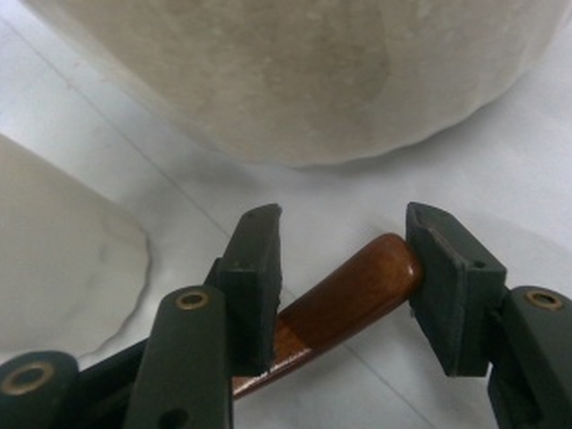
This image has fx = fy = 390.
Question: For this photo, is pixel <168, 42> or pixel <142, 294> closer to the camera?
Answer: Pixel <168, 42>

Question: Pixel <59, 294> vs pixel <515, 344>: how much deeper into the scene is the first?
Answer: ~5.4 centimetres

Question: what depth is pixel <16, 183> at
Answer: ~10.3 centimetres

